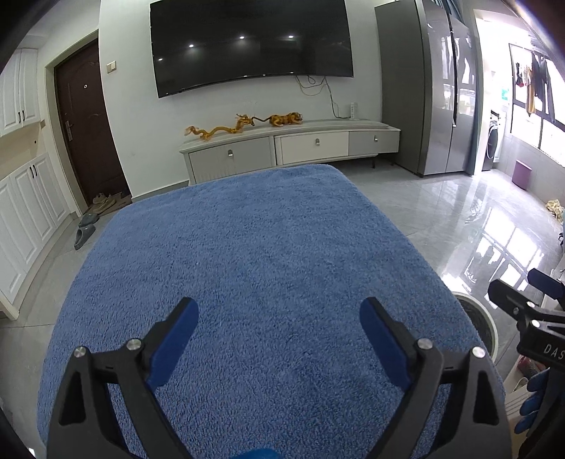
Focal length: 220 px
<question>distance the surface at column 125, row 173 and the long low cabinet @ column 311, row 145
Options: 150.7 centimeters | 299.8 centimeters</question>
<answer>150.7 centimeters</answer>
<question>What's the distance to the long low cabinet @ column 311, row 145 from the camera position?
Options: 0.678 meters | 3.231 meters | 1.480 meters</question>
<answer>1.480 meters</answer>
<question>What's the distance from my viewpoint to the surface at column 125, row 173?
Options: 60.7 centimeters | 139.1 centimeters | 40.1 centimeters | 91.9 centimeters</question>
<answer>139.1 centimeters</answer>
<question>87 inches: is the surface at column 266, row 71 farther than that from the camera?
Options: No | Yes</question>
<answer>No</answer>
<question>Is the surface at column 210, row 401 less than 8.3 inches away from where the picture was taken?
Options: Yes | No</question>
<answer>Yes</answer>
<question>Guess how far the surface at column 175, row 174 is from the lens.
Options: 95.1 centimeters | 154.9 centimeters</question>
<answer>154.9 centimeters</answer>
